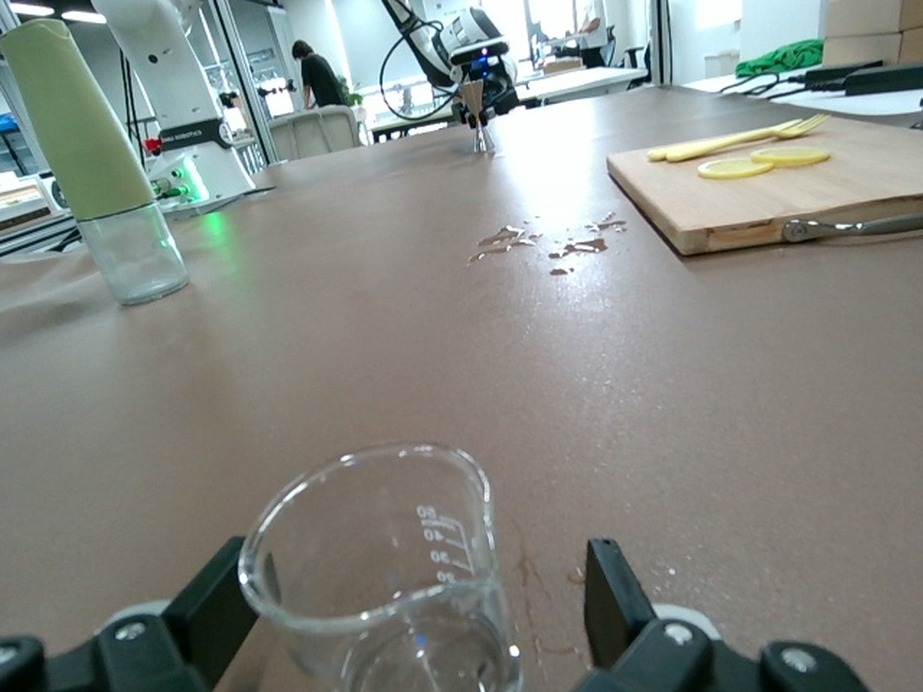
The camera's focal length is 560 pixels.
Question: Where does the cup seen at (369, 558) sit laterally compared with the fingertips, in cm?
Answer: left: 1.8

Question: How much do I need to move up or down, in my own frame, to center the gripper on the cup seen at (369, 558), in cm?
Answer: down: 0.5

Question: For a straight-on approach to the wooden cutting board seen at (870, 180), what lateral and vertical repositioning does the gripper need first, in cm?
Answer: right: 28.5 and up: 14.7

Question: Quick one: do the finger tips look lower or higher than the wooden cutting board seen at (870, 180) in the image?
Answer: lower

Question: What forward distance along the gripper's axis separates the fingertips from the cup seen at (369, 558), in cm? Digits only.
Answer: 0.6

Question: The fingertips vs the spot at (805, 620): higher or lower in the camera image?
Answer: higher

